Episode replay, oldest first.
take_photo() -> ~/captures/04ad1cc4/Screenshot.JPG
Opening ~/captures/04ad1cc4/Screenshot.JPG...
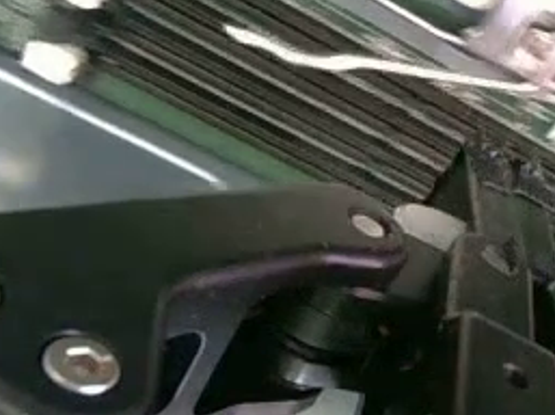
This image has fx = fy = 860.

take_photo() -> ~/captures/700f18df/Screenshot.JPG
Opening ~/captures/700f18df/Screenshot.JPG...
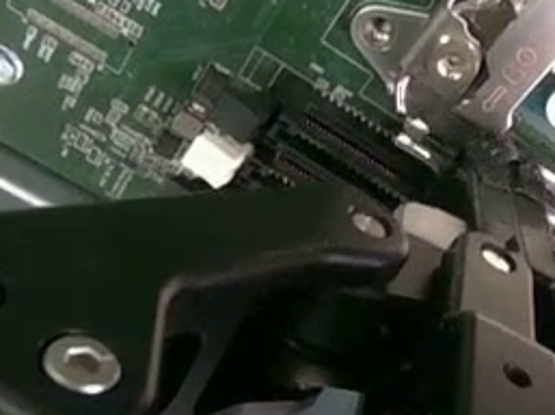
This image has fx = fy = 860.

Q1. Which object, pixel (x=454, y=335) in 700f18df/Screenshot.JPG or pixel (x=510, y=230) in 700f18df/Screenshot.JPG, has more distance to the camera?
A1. Pixel (x=510, y=230) in 700f18df/Screenshot.JPG.

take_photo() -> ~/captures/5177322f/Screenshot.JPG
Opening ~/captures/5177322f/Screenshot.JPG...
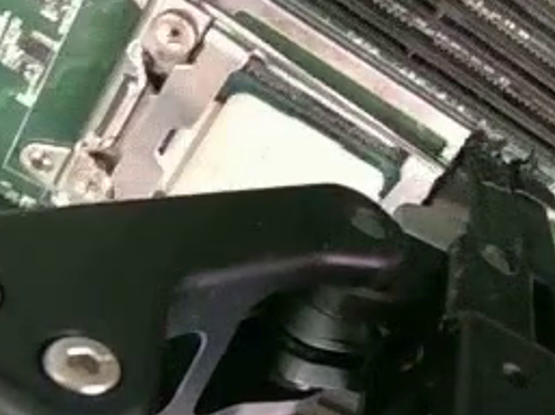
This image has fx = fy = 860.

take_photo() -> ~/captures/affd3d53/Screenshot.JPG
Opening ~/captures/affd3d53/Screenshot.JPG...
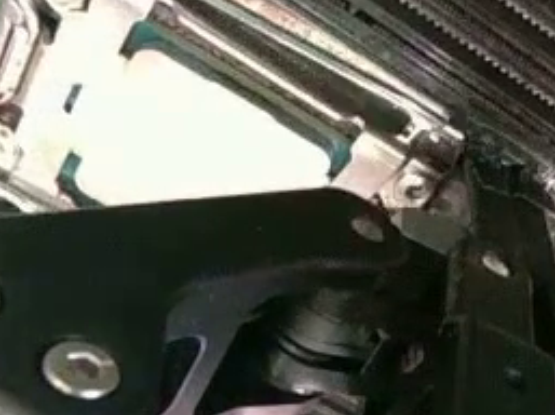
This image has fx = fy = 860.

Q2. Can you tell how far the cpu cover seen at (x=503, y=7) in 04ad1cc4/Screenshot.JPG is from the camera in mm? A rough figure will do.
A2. It's about 187 mm away.

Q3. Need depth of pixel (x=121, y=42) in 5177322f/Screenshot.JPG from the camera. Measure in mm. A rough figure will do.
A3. Close to 191 mm.

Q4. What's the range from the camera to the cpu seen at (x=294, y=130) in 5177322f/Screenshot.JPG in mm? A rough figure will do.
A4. It's roughly 185 mm from the lens.

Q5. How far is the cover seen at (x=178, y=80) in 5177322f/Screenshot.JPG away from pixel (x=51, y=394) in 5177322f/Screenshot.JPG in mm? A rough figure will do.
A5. It's about 122 mm.

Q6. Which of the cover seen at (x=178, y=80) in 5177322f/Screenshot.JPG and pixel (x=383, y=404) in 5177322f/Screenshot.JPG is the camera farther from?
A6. My answer is the cover seen at (x=178, y=80) in 5177322f/Screenshot.JPG.

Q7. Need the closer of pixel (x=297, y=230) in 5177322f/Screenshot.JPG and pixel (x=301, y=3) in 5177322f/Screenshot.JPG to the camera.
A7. That's pixel (x=297, y=230) in 5177322f/Screenshot.JPG.

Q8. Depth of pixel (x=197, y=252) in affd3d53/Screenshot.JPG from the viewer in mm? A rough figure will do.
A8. The camera is 94 mm from pixel (x=197, y=252) in affd3d53/Screenshot.JPG.

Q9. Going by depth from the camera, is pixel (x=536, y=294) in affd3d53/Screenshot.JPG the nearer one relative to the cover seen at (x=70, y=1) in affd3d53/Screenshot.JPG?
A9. Yes.

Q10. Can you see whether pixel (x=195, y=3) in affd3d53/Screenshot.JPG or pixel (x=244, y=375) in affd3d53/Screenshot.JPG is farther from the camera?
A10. Pixel (x=195, y=3) in affd3d53/Screenshot.JPG sits farther back.

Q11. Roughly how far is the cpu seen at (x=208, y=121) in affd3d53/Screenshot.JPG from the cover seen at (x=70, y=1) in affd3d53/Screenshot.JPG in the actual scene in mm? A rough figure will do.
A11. About 29 mm.

